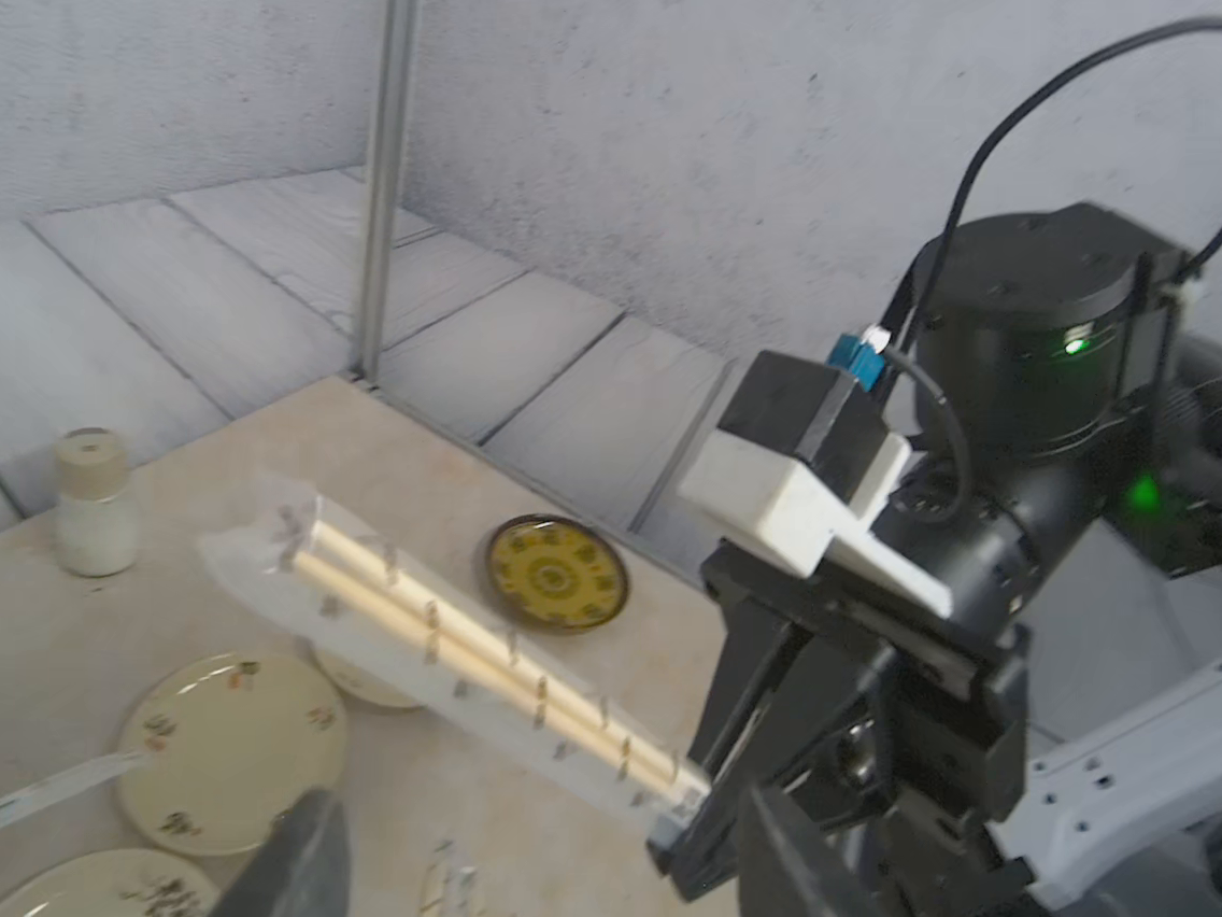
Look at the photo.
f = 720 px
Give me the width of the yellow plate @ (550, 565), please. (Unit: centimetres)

14.5 cm

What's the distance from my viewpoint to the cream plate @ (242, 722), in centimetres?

53.4 cm, roughly.

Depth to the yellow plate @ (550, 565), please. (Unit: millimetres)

It's roughly 734 mm from the lens.

